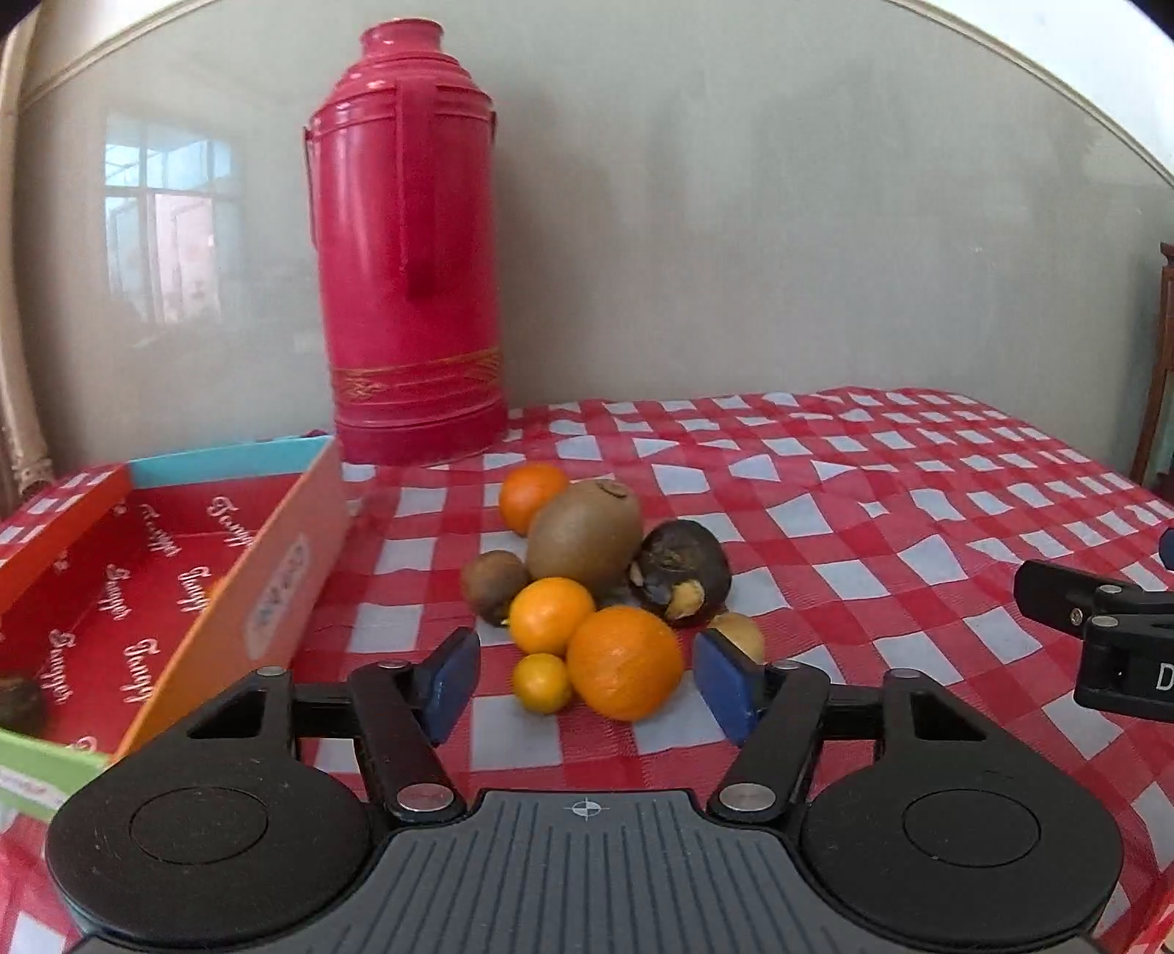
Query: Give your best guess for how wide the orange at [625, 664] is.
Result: 4cm
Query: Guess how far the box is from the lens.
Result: 24cm
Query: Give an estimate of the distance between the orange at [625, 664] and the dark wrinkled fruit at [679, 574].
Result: 6cm
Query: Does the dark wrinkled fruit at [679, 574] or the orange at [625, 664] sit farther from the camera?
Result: the dark wrinkled fruit
